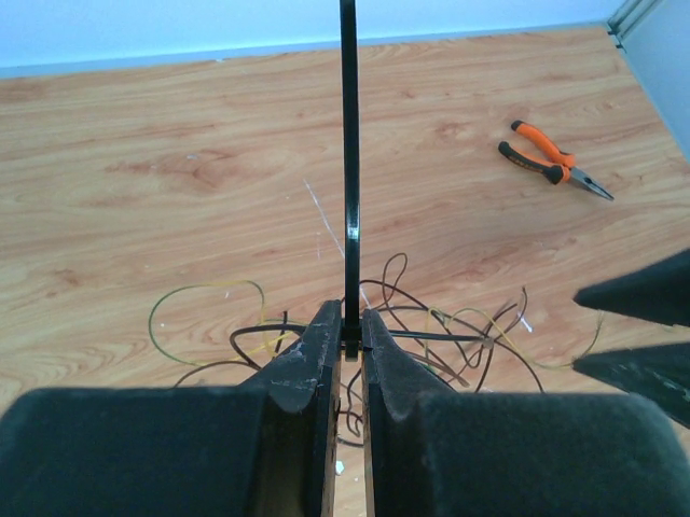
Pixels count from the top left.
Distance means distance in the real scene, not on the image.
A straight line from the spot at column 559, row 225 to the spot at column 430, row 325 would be 225 mm long.
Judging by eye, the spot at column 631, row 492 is 30 mm from the camera.
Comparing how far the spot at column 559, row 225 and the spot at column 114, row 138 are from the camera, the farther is the spot at column 559, row 225.
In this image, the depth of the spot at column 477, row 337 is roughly 451 mm.
